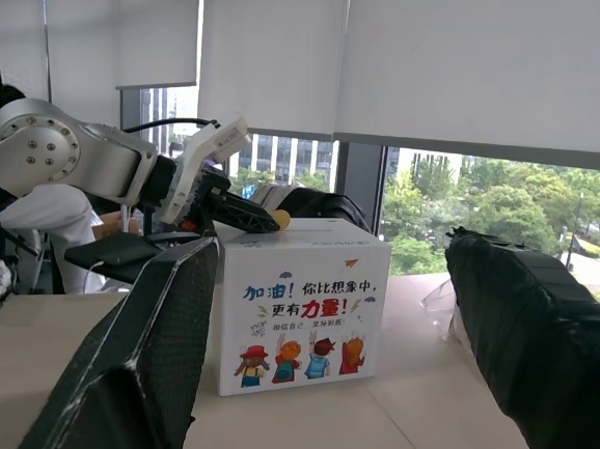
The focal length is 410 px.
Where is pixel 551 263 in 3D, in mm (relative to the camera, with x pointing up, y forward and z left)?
(-7, 75, -46)

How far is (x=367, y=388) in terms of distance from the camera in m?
0.413

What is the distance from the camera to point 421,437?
359 millimetres

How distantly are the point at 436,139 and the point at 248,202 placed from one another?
56.7 cm

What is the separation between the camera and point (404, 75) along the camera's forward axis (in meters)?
0.882

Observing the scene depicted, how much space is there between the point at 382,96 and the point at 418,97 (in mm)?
100

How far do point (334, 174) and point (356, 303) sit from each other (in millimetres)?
782

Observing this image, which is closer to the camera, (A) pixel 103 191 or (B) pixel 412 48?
(A) pixel 103 191

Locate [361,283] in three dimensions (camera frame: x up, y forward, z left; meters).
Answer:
(-0.058, 0.404, -0.060)

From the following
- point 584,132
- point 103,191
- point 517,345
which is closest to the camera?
point 517,345

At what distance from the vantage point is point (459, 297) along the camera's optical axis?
97mm

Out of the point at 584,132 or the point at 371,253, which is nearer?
the point at 371,253

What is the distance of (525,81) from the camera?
2.260 ft

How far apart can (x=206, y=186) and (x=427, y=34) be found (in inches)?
27.00

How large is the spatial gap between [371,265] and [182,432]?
34.4 cm

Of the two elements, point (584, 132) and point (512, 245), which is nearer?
point (512, 245)

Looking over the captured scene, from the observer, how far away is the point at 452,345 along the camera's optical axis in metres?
0.512

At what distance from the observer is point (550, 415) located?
6.7 cm

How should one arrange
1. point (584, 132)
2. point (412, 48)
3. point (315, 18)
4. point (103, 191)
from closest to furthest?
point (103, 191) → point (584, 132) → point (412, 48) → point (315, 18)

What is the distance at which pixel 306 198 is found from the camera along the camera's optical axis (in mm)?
1001

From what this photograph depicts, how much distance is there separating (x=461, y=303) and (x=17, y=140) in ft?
1.025

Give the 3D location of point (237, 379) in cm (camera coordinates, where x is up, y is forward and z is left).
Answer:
(-14.3, 38.0, 5.8)

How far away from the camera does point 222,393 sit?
0.378 metres
